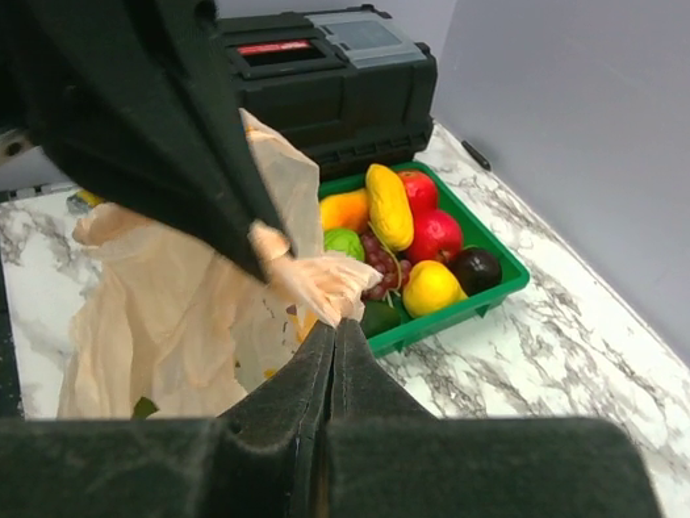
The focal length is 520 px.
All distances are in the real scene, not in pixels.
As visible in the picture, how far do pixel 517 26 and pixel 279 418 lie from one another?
0.810 m

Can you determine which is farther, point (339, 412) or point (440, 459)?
point (339, 412)

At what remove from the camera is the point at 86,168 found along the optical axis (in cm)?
17.1

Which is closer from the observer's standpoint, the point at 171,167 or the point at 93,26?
the point at 93,26

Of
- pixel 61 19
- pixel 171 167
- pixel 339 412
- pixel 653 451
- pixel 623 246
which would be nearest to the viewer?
pixel 339 412

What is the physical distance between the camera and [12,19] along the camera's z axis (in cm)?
12.2

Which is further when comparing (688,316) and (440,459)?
(688,316)

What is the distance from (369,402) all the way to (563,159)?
74.7 cm

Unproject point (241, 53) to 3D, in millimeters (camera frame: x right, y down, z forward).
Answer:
(-117, -233, 588)

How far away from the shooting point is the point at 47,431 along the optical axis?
3.4 cm

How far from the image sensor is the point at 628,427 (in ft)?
1.855

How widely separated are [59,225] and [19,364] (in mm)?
199

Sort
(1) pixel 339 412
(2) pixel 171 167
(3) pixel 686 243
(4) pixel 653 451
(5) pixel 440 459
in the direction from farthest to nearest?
(3) pixel 686 243
(4) pixel 653 451
(2) pixel 171 167
(1) pixel 339 412
(5) pixel 440 459

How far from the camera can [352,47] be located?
2.076ft

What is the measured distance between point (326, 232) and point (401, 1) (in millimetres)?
416

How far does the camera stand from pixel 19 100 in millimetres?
163

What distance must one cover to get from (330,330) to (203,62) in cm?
8.1

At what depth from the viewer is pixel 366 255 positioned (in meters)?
0.626

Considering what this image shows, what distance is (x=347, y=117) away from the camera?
2.047 ft

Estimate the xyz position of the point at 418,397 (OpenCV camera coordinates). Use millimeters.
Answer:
(80, 150, 556)

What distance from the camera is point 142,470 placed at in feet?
0.106

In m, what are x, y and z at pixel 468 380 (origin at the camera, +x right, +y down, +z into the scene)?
(0.140, 0.138, 0.579)

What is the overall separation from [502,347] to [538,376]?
5.2cm
